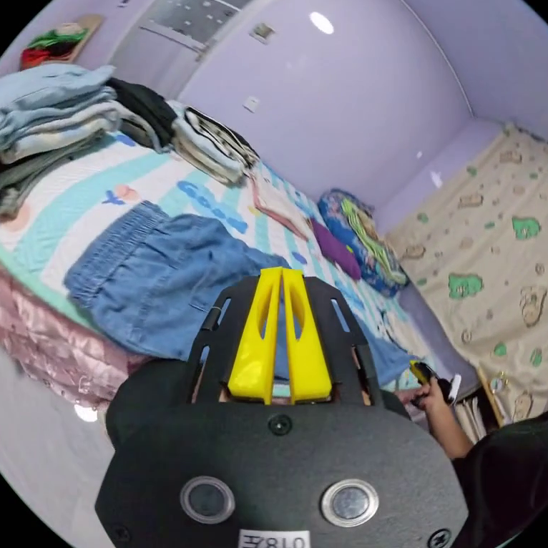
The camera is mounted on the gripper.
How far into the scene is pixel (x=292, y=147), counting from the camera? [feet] 6.1
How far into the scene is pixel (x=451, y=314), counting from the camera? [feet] 3.9
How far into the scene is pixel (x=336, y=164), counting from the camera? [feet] 6.6
